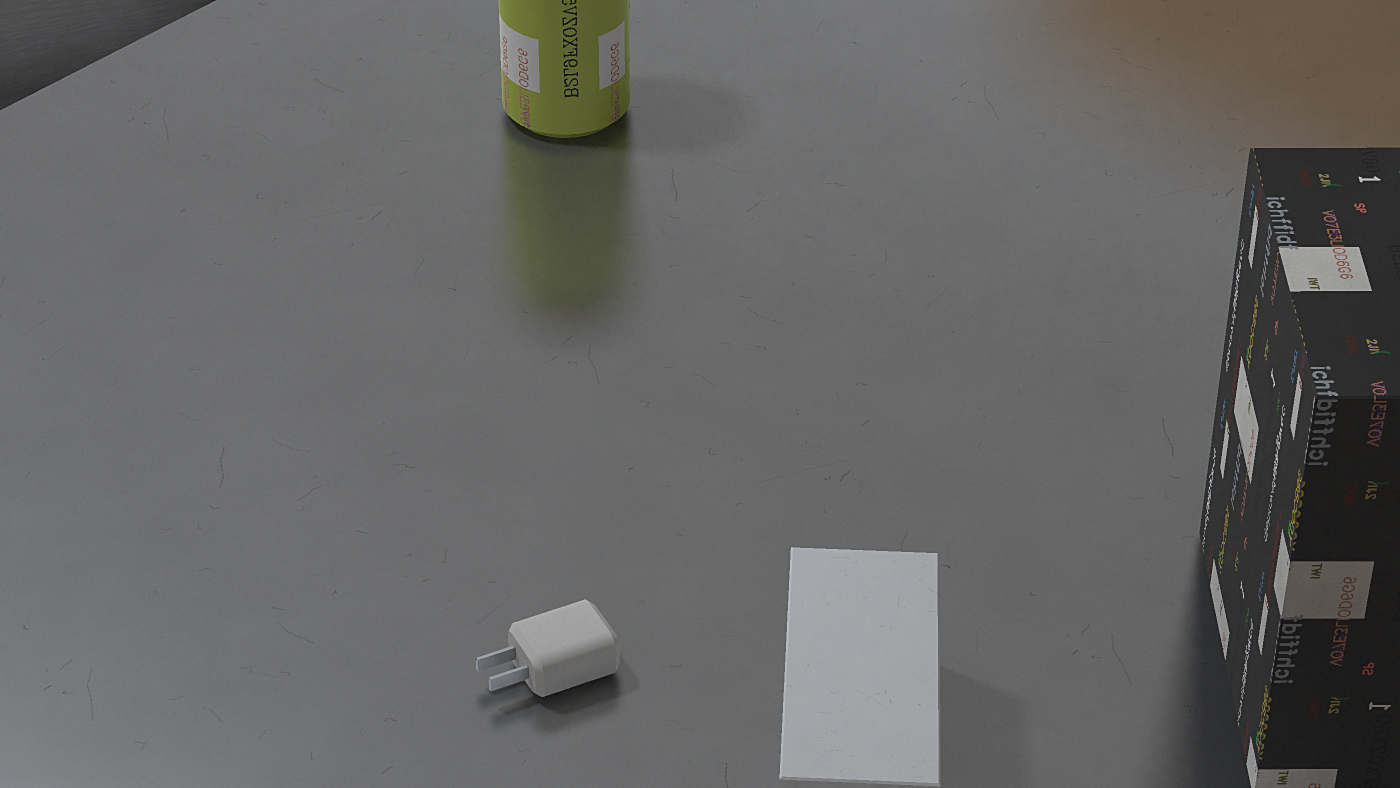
> The box at column 862, row 670 is how far from the camera?
Depth: 1.22 meters.
> Order the spot at column 1204, row 491 and the spot at column 1337, row 471 by distance to the camera: which is closest?
Pretty sure it's the spot at column 1337, row 471.
> What's the length of the vector from the charger at column 556, row 650 to the box at column 862, row 670?
Approximately 0.13 meters.
> Checking: how far is the spot at column 1293, row 774 from the spot at column 539, row 635?
Looks like 0.30 meters.
> the depth at the charger at column 556, row 650?
Roughly 1.29 meters from the viewpoint.
